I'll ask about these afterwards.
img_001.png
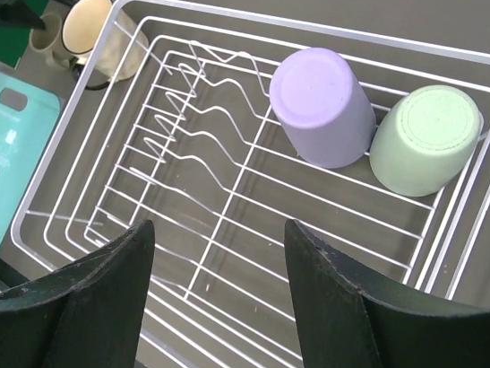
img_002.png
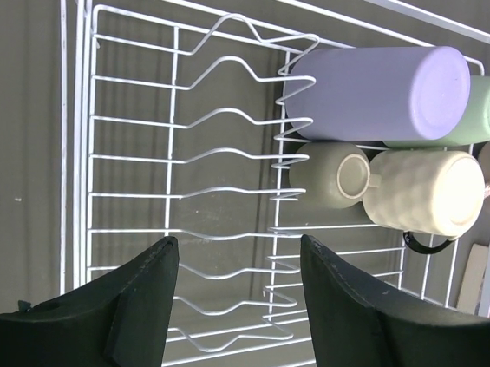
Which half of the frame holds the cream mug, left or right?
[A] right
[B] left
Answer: [A]
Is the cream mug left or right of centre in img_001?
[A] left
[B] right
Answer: [A]
